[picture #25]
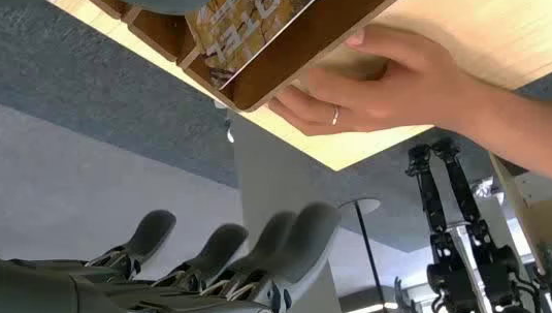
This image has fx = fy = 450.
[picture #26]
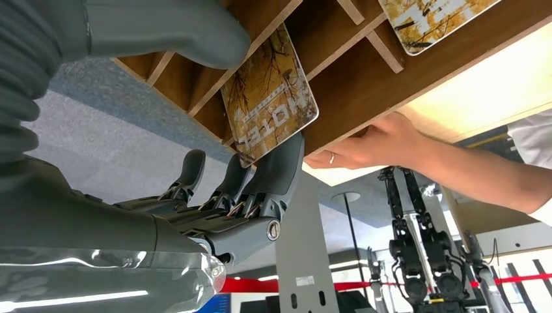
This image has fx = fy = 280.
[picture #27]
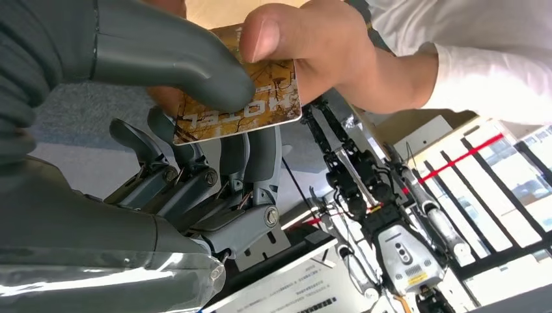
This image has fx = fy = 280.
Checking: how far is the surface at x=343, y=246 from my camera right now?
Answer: 1696mm or so.
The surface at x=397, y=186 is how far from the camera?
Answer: Maybe 1805mm.
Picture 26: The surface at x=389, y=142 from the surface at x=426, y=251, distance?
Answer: approx 1631mm
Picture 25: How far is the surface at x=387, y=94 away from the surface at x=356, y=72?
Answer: It's about 61mm.
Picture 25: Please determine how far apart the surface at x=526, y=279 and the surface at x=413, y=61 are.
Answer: The distance is about 1729mm.
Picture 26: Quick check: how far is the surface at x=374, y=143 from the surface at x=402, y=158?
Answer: Roughly 53mm.
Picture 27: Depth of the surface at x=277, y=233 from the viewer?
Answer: I'd estimate 1018mm.
